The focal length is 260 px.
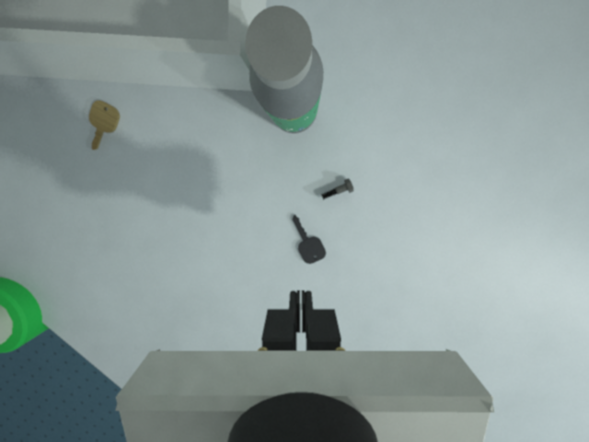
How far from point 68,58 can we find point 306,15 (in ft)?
0.639

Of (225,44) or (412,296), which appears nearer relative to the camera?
(225,44)

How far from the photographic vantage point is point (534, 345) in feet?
0.957

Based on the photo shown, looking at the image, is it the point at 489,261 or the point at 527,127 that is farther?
the point at 489,261

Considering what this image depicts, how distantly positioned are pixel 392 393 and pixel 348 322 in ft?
0.715

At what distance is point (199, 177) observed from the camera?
10.59 inches

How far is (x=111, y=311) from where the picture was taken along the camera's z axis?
309 millimetres

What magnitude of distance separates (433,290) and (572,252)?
0.143 metres

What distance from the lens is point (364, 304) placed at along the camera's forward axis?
0.291 m

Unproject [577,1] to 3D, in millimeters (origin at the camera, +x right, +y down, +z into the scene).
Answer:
(242, -187, 221)

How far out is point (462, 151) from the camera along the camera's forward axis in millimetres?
251

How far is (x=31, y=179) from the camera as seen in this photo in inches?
10.95

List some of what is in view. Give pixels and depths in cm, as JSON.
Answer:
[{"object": "key", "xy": [308, 245], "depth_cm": 27.5}, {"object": "bolt", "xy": [339, 189], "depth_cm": 25.5}, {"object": "bottle", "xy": [284, 67], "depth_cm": 11.7}]

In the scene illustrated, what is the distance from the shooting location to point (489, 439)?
0.322 meters

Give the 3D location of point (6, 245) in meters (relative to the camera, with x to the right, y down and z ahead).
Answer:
(-0.330, 0.028, 0.296)

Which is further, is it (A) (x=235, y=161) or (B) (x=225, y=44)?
(A) (x=235, y=161)

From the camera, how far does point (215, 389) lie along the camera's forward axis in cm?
9.1

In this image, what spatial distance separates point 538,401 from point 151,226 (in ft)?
1.620
